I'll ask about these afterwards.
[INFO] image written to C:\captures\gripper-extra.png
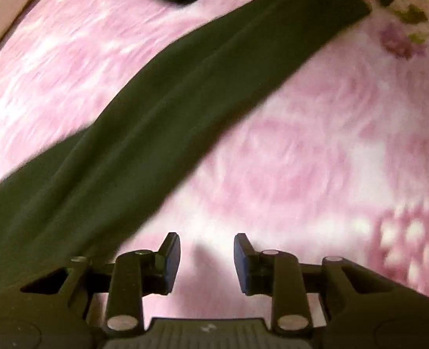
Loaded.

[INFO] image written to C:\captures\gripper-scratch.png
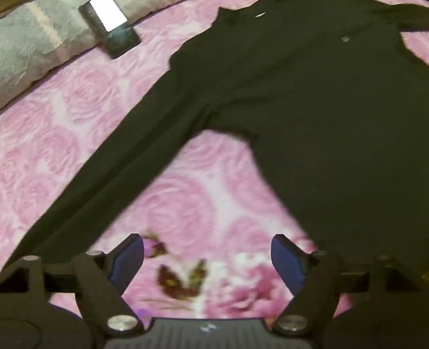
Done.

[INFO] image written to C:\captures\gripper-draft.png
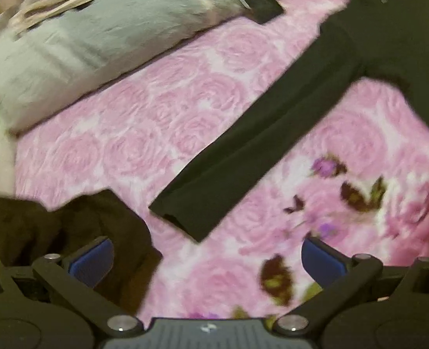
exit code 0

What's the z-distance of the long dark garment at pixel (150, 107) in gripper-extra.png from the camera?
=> 0.221 m
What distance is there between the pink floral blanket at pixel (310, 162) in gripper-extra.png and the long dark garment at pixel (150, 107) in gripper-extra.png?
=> 0.127 m
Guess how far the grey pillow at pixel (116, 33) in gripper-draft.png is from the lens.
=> 0.552 m
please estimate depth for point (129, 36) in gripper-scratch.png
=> 0.542 m
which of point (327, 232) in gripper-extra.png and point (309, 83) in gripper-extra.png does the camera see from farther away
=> point (309, 83) in gripper-extra.png
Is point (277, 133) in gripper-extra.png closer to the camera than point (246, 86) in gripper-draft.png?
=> yes
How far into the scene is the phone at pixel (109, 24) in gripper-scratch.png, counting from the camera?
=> 0.524 m
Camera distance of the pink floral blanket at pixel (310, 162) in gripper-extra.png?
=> 0.193 m
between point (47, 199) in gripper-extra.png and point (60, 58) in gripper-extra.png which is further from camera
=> point (60, 58) in gripper-extra.png
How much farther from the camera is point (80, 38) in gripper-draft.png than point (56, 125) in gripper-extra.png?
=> 0.283 m
